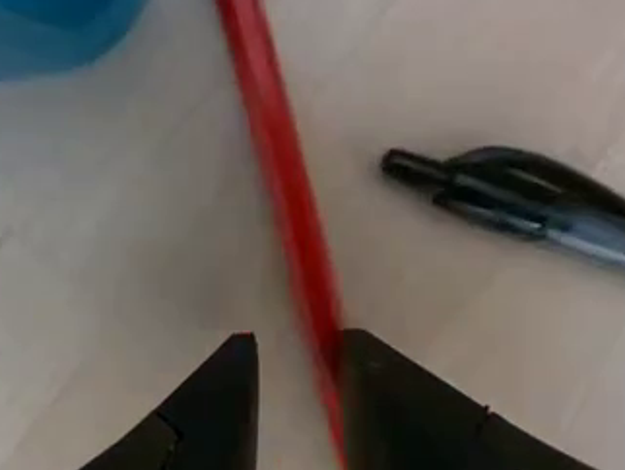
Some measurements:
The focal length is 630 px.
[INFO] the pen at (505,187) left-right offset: 3.6 cm right
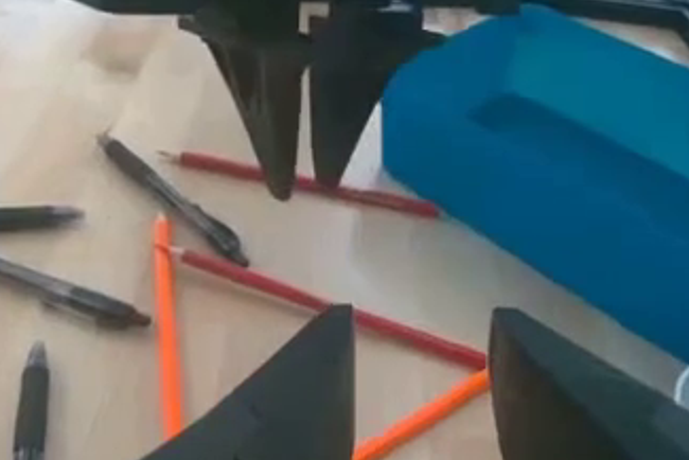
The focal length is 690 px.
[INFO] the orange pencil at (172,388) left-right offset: 8.6 cm left
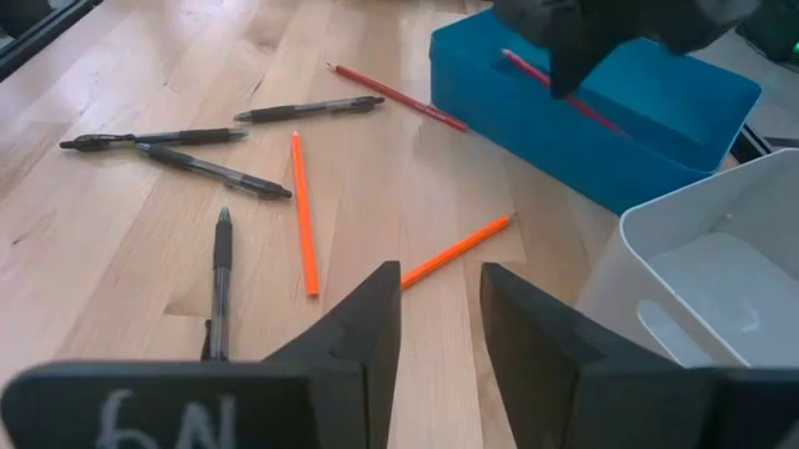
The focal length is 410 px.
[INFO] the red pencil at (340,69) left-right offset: 7.4 cm left
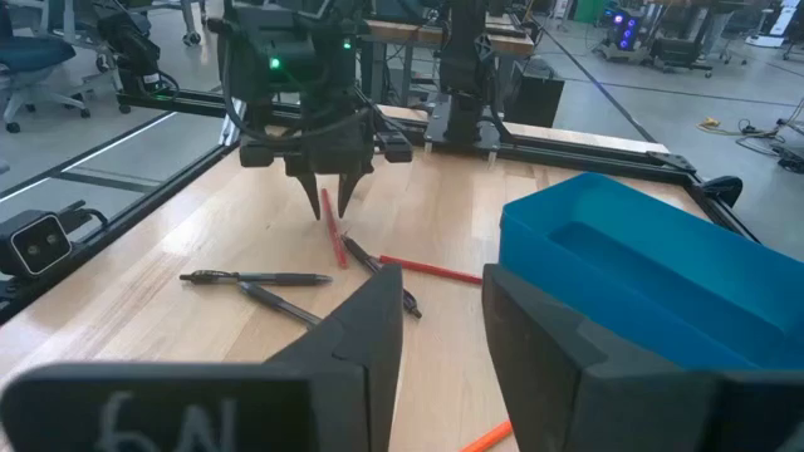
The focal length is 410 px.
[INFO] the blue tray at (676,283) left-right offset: 29.3 cm right
